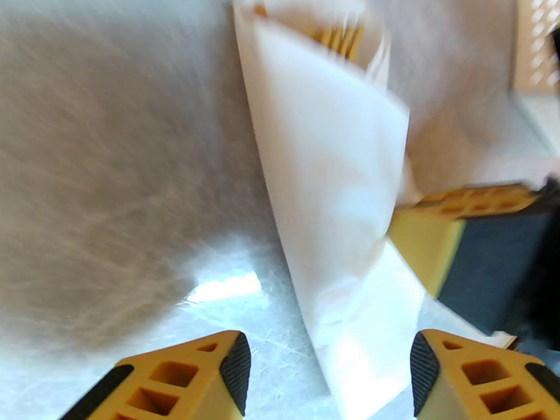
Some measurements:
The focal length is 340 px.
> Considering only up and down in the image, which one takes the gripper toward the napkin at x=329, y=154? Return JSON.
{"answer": "up"}
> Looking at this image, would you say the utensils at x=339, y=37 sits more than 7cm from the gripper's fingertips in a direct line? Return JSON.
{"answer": true}
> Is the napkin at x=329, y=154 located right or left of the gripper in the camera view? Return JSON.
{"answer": "right"}
